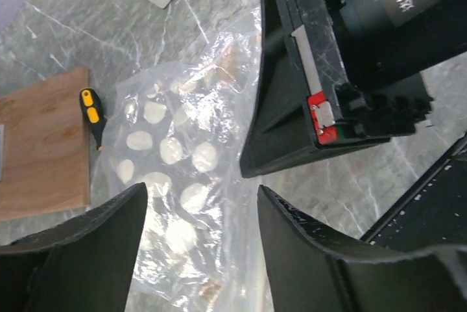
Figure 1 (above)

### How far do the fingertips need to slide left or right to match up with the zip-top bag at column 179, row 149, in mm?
The left-right offset of the zip-top bag at column 179, row 149 with respect to the end effector is 37 mm left.

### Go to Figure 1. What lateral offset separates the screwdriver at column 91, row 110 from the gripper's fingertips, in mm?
Measured left/right from the fingertips, the screwdriver at column 91, row 110 sits 169 mm left.

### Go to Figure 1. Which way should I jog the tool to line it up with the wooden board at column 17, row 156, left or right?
Aligning the TCP with the wooden board at column 17, row 156 requires a shift to the left.

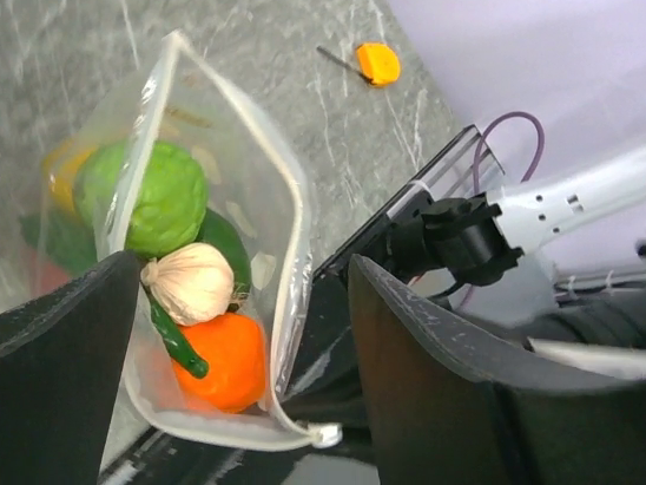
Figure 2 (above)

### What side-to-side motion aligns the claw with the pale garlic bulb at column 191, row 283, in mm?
Compared with the fingertips, the pale garlic bulb at column 191, row 283 sits off to the side by 34 mm left.

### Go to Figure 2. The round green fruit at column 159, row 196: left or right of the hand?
The side of the gripper that the round green fruit at column 159, row 196 is on is the left.

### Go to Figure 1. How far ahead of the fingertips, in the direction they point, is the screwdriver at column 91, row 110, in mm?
Along where the gripper points, the separation between its tips and the screwdriver at column 91, row 110 is 220 mm.

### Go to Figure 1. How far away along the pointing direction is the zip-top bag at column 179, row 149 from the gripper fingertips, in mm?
The zip-top bag at column 179, row 149 lies ahead of the gripper tips, along the gripper axis, by 144 mm.

